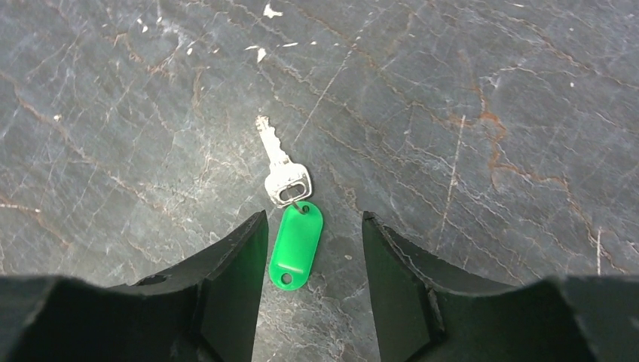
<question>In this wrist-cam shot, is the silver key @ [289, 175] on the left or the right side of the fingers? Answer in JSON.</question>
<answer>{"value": "left"}</answer>
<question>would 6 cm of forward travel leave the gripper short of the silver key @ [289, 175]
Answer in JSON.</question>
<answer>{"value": false}</answer>
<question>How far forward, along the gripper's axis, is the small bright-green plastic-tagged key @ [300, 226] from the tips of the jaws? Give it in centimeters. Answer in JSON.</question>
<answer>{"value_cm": 0.9}</answer>
